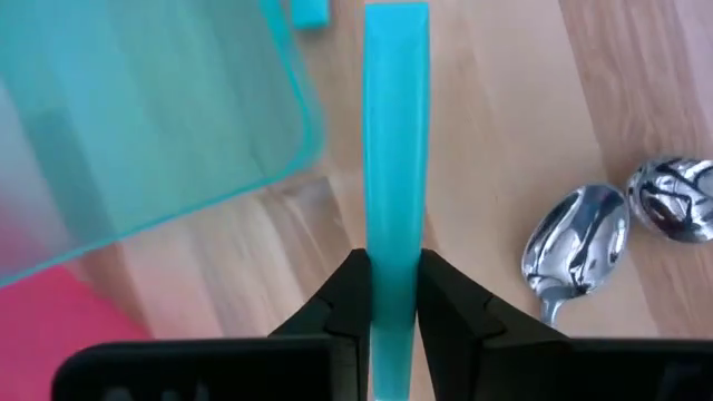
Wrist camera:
| distance camera to point (496, 158) (centimeters) | 17.9 |
| point (208, 216) depth (from camera) (centimeters) | 20.0 |
| point (40, 348) observed depth (centimeters) | 21.9 |
| distance between point (466, 127) and point (208, 216) (centimeters) | 14.5 |
| farther from lens, point (466, 127) or point (428, 75) | point (466, 127) |
| point (445, 65) z distance from camera (centimeters) | 17.7 |
